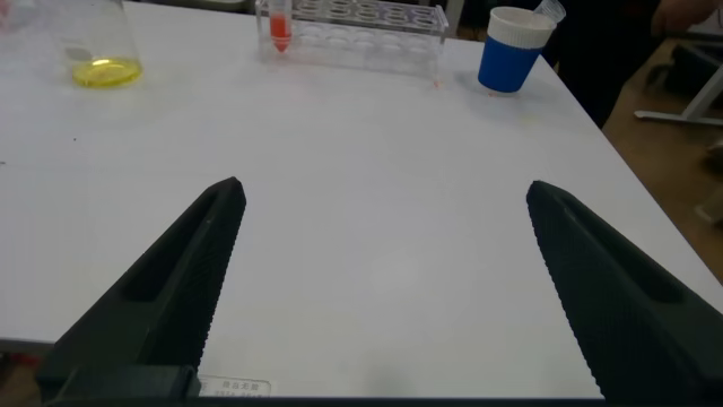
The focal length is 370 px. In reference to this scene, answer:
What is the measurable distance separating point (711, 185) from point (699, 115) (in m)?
0.60

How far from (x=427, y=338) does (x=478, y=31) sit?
3151 millimetres

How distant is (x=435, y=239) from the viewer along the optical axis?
29.5cm

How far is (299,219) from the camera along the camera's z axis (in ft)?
0.98

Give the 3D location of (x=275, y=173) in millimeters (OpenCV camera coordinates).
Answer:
(-76, -31, 335)

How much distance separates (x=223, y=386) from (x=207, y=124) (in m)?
0.27

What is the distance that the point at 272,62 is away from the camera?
0.50 metres

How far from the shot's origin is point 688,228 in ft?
4.68

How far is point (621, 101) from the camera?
217.7 cm

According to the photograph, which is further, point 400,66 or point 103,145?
point 400,66

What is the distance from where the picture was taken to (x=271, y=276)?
257 millimetres

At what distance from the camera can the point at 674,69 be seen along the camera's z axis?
7.427 feet

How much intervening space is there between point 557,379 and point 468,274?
85 mm

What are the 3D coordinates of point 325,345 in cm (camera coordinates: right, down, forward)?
(-2.0, 8.5, 22.6)

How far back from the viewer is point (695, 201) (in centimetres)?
155.4

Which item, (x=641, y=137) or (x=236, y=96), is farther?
(x=641, y=137)

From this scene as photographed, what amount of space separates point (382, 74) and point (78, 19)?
0.34 meters

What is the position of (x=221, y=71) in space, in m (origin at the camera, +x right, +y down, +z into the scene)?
(-0.174, -0.172, 0.465)

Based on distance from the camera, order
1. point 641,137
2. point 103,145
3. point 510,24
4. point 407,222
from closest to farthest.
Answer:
point 407,222 → point 103,145 → point 510,24 → point 641,137

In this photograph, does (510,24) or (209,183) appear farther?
(510,24)

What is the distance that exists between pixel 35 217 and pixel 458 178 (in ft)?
1.15

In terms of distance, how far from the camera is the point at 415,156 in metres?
0.37

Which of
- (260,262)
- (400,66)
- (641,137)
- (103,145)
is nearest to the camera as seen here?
(260,262)
